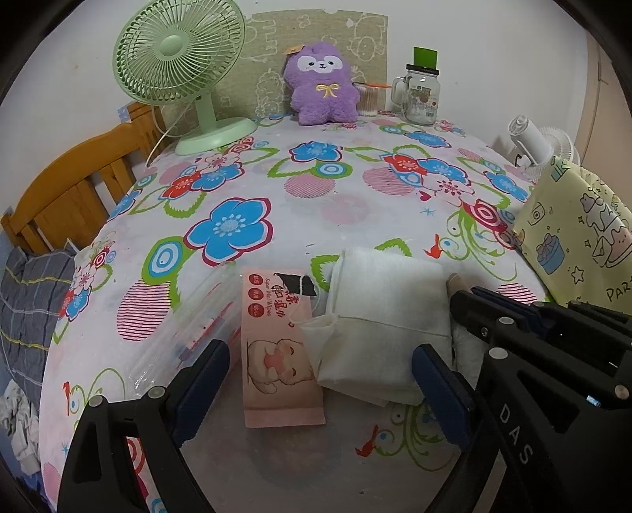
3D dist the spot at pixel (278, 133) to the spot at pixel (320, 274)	33.0 centimeters
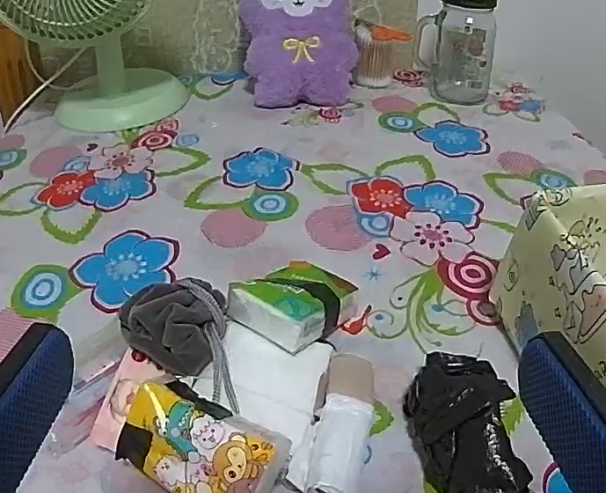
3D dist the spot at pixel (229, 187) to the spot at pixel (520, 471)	35.2 centimeters
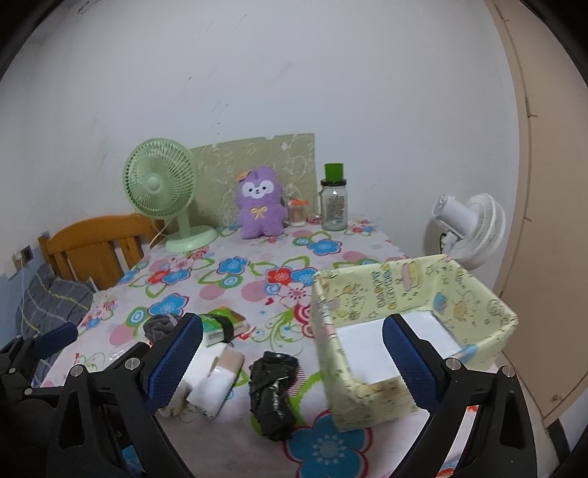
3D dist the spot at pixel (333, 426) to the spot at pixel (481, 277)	122.0 centimeters
